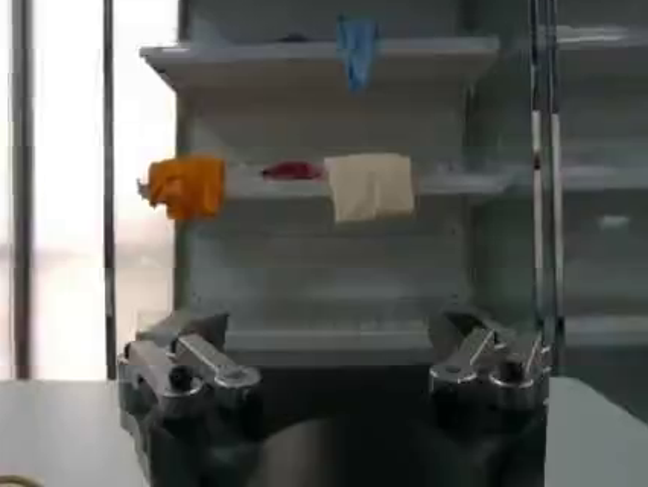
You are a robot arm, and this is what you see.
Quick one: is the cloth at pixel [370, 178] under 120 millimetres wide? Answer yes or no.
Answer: no
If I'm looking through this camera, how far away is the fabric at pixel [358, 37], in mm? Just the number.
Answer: 1209
